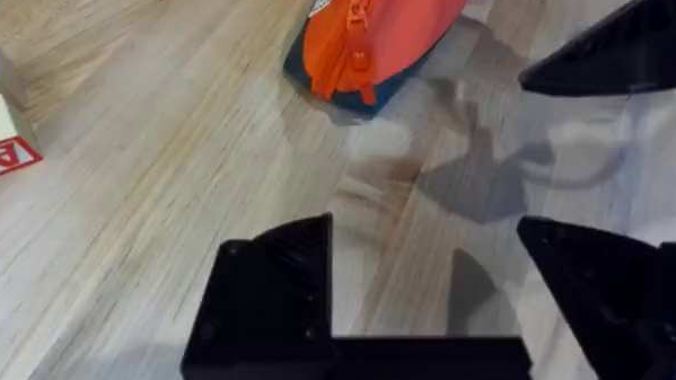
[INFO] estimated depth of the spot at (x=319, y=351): 11.1 centimeters.
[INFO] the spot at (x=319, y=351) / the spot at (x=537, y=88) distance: 14.3 centimeters.
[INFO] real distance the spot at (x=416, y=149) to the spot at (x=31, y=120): 25.3 centimeters.
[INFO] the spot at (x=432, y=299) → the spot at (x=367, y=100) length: 13.4 centimeters.
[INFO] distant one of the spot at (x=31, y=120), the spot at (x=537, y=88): The spot at (x=31, y=120).
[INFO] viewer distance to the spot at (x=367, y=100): 27.4 centimeters.
